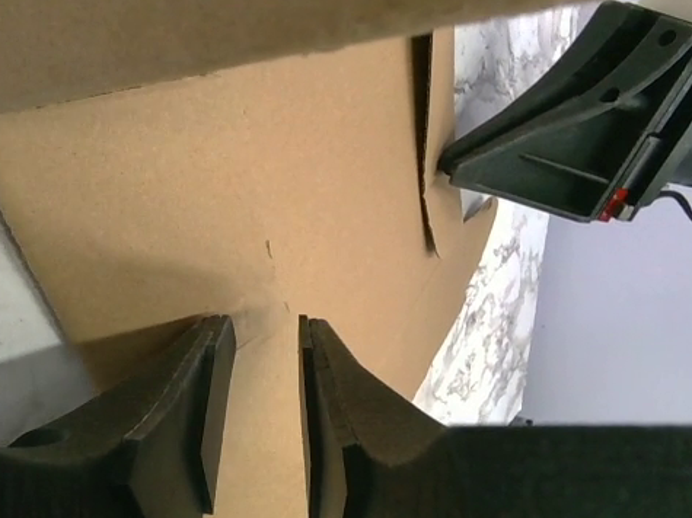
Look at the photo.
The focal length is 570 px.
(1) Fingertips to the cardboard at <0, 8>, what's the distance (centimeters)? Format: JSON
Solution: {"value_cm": 9.7}
